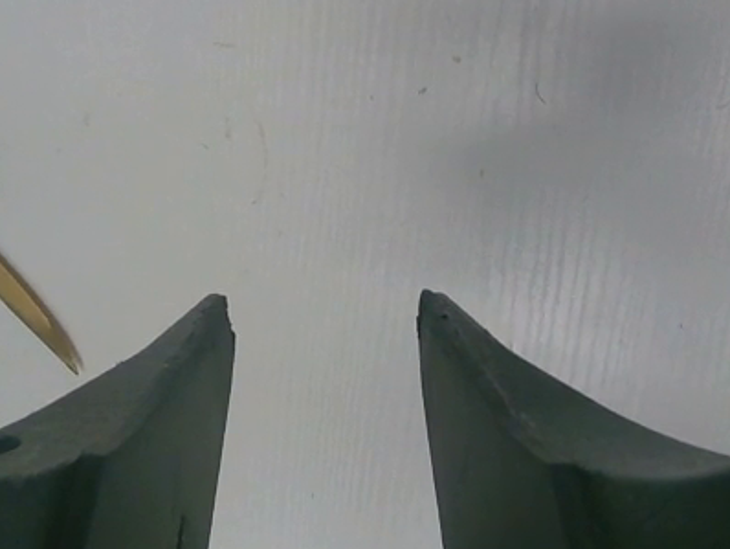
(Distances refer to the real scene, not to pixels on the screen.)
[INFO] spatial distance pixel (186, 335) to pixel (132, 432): 3.9 centimeters
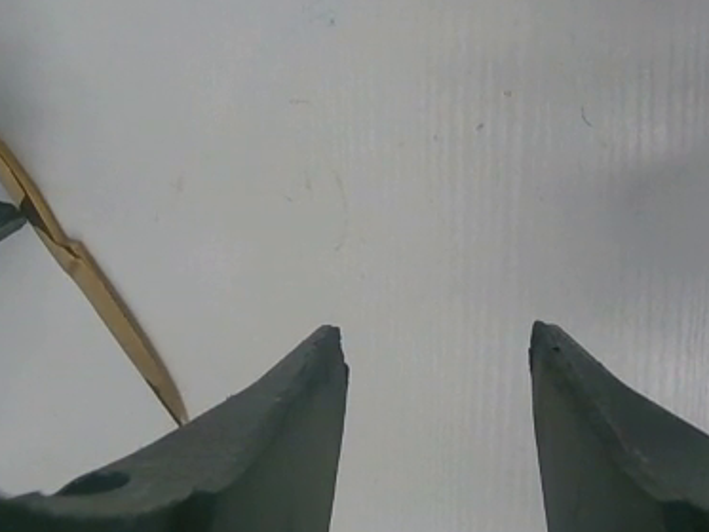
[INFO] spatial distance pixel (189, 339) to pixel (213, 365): 1.9 centimeters
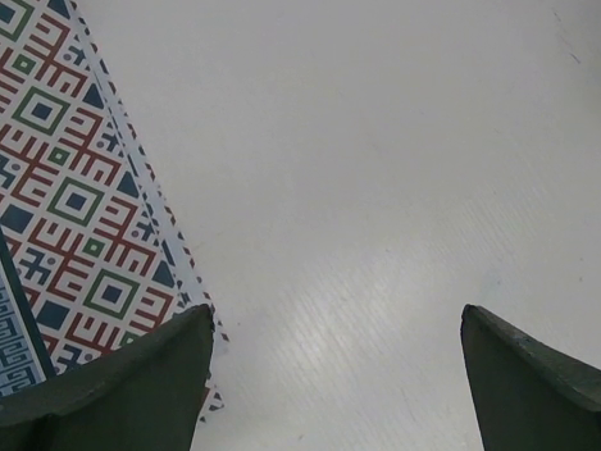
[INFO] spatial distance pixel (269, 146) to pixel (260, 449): 20.2 centimeters
